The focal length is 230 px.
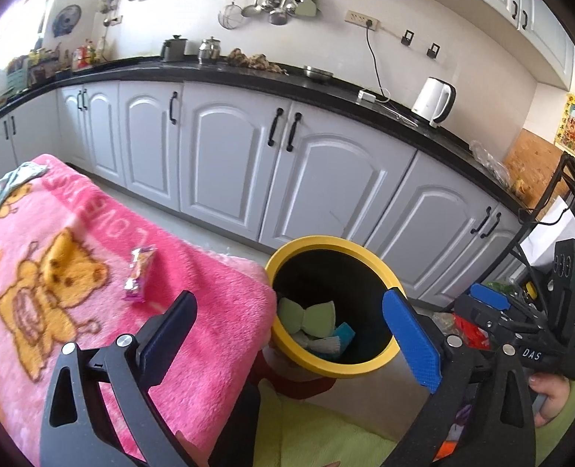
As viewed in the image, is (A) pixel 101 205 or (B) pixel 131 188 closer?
(A) pixel 101 205

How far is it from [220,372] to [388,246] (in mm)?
767

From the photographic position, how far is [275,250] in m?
0.998

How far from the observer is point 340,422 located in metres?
0.232

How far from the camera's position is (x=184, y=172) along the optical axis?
848 mm

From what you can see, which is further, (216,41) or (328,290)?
(216,41)

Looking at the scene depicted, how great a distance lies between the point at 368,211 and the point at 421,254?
0.970 feet

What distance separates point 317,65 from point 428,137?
0.737m

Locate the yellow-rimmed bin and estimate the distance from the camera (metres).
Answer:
[287, 340], 0.285 metres

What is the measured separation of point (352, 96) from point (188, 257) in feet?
2.401

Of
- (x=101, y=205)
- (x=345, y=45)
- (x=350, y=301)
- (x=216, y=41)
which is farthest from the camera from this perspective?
(x=345, y=45)

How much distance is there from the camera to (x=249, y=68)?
0.809m

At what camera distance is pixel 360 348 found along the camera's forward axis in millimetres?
430

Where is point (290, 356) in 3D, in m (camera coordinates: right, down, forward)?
(0.005, 0.165, 0.276)

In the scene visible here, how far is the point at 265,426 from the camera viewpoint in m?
0.202

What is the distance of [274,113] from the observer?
61.8 cm

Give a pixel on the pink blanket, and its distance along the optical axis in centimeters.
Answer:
(102, 291), 20.5 centimeters

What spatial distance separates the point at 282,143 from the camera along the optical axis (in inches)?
26.51

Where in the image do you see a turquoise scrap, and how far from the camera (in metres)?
(345, 331), 0.477 metres

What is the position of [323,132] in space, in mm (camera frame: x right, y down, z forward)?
(106, -295, 620)
